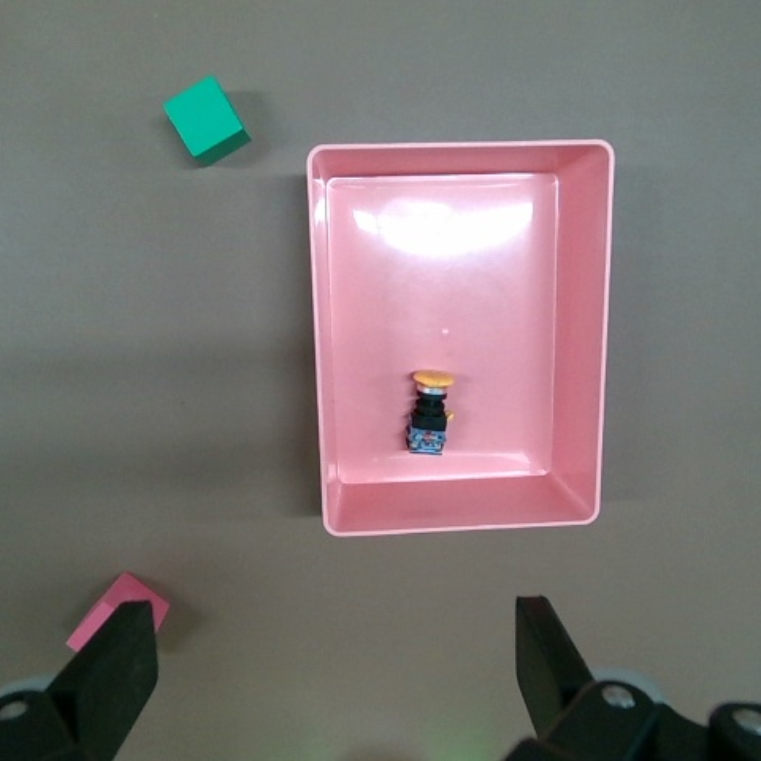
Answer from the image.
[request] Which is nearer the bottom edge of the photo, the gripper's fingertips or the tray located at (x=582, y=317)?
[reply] the gripper's fingertips
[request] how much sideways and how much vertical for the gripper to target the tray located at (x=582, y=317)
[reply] right: 198 mm, up: 73 mm
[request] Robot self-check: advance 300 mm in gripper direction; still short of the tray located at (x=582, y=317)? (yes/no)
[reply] yes
